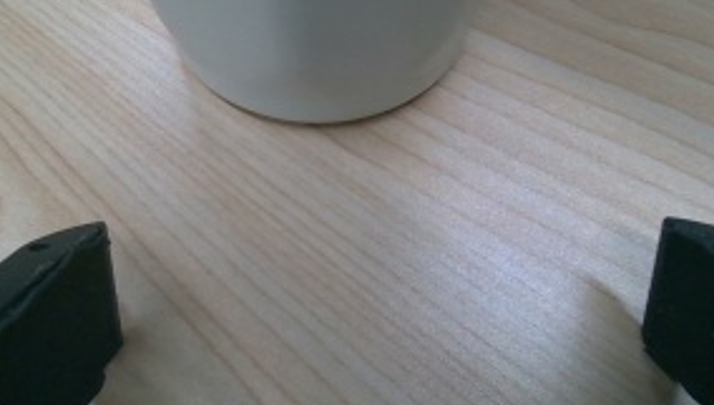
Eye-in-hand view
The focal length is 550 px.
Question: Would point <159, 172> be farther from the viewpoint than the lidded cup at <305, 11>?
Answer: Yes.

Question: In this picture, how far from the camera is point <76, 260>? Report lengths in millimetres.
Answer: 69 millimetres.

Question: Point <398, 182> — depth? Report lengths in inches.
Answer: 4.3 inches.

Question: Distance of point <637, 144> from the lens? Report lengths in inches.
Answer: 4.6 inches.

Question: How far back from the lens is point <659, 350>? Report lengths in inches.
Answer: 3.5 inches.

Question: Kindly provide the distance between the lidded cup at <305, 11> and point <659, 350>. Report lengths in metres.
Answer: 0.078 metres.

